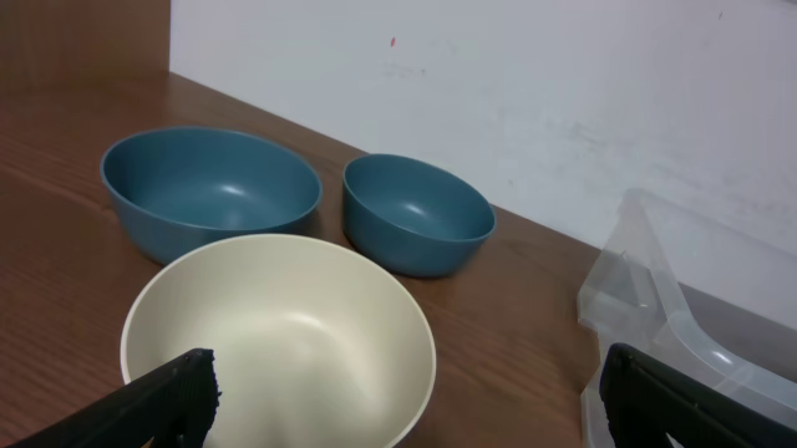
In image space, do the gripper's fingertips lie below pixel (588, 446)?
No.
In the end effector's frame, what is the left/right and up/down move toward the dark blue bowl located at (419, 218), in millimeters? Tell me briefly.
You'd move 22 millimeters to the right and 141 millimeters down.
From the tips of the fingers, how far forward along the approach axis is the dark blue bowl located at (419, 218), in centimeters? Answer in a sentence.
The fingertips would draw even with the dark blue bowl located at (419, 218) after a forward move of 38.3 centimeters.
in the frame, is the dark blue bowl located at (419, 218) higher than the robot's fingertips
Yes.
